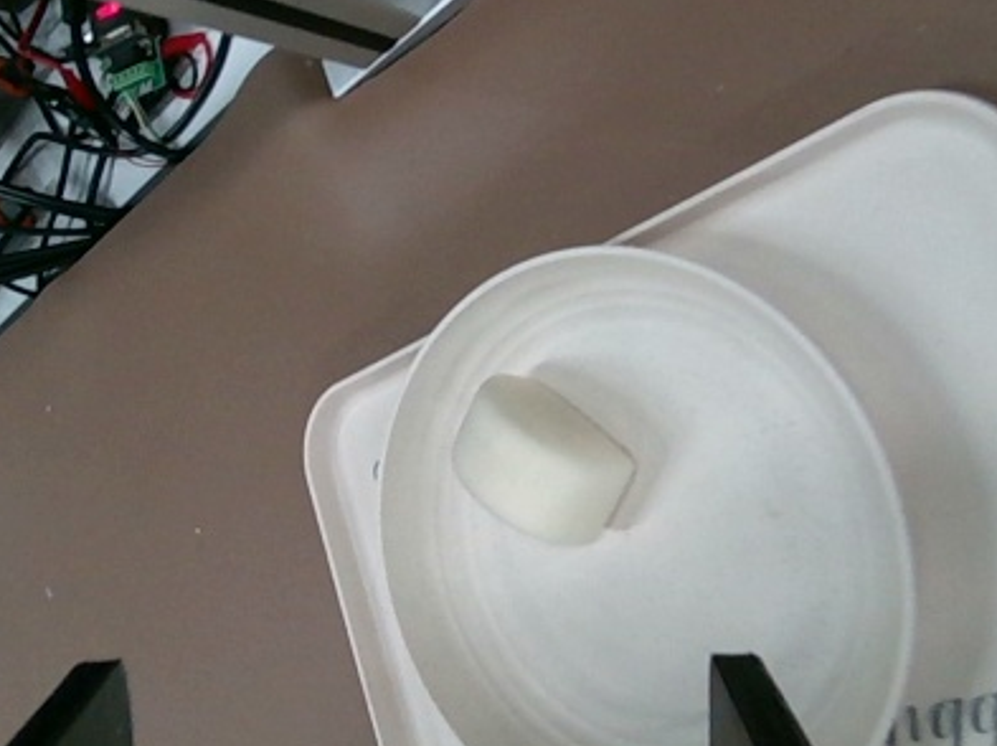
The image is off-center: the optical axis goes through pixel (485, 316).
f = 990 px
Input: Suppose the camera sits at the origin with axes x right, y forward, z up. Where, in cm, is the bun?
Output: (1.9, 32.7, -4.7)
